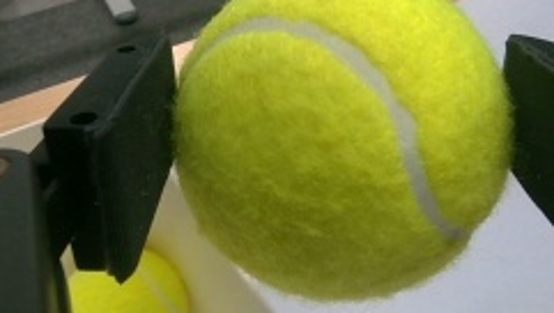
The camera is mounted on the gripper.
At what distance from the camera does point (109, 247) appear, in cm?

7.6

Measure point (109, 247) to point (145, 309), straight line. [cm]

20.8

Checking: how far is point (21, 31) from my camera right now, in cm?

152.6

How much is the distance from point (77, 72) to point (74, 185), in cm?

147.2

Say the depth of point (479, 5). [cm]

52.5

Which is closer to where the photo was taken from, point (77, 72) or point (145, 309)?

point (145, 309)

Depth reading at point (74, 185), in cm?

7.3

